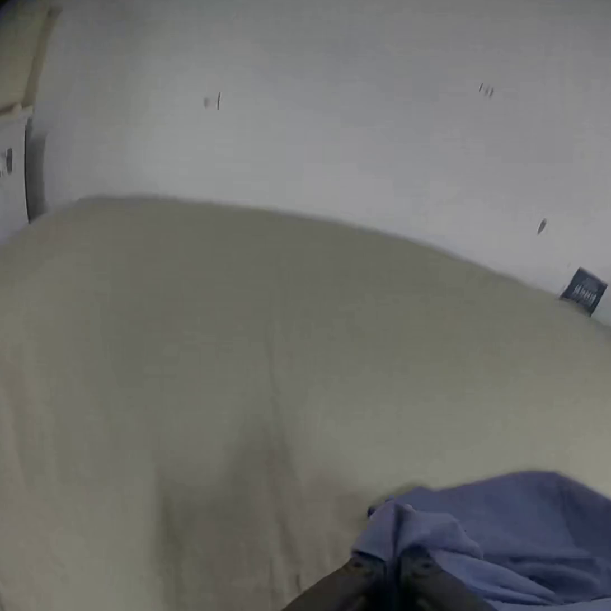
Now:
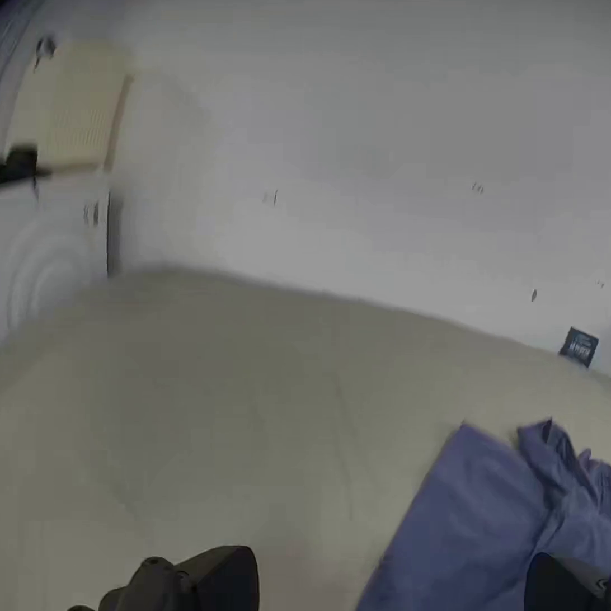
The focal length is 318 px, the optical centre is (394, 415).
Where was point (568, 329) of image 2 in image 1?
[576, 270]
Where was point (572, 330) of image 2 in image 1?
[580, 272]
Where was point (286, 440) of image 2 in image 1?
[175, 474]
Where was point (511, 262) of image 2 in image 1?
[517, 185]
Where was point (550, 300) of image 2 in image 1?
[558, 236]
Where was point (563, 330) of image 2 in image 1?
[570, 271]
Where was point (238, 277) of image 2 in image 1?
[175, 201]
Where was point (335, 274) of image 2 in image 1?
[294, 189]
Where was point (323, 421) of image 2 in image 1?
[235, 431]
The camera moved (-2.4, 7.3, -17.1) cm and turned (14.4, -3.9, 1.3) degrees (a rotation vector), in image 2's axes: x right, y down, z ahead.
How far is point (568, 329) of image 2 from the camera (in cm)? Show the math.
Match in image 1: (576, 270)
Lens distortion: too large to triangulate
Depth ≈ 116.0 cm
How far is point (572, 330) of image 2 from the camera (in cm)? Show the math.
Match in image 1: (580, 272)
Lens distortion: too large to triangulate
Depth ≈ 116.2 cm
